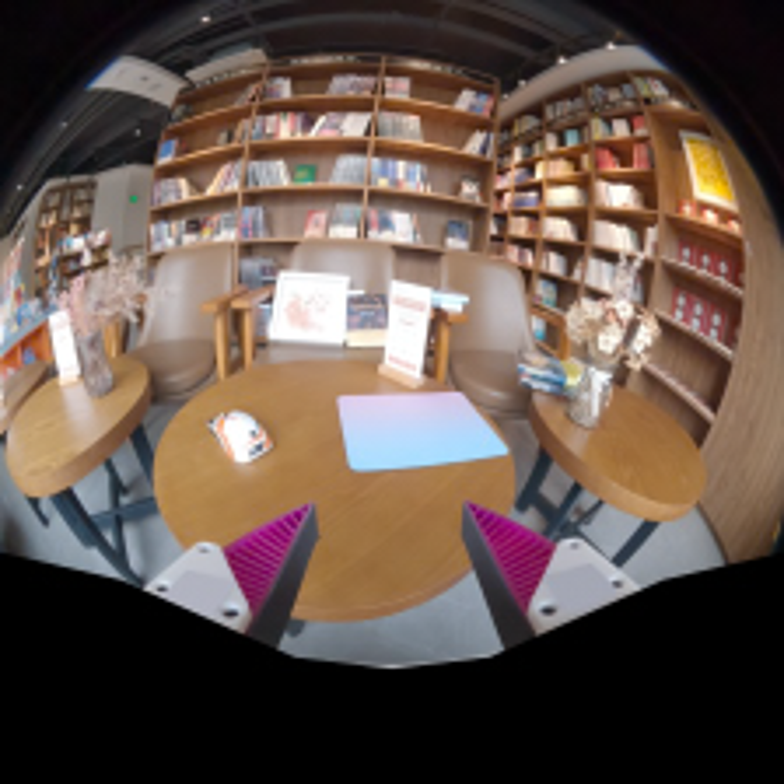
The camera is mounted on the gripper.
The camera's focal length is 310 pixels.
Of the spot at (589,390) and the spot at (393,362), the spot at (589,390) is higher.
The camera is 29.6 centimetres above the table.
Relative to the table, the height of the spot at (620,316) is 25.1 centimetres.
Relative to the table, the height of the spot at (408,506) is 0.0 centimetres.
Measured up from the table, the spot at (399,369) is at 1.7 centimetres.
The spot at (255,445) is 2.2 centimetres above the table.
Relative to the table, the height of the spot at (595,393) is 7.9 centimetres.
